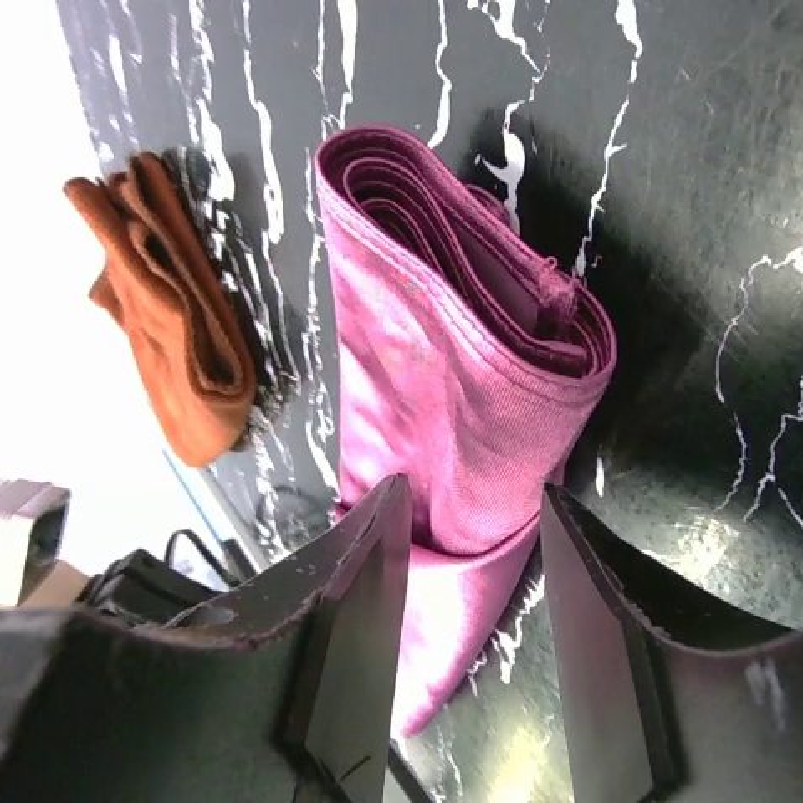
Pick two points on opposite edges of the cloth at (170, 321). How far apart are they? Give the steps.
Real span ≈ 15.3 cm
Edges: (104, 183), (230, 445)
Span in the image = √((230 - 104)² + (445 - 183)²) = 291 px
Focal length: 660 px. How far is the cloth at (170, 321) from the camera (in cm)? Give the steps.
Depth = focal length · real span / span in the image = 660 · 15.3 / 291 = 34.7 cm
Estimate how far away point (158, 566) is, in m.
0.321
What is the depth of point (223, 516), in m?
0.548
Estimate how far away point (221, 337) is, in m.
0.319
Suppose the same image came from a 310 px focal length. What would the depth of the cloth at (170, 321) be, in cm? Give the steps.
Depth = focal length · real span / span in the image = 310 · 15.3 / 291 = 16.3 cm
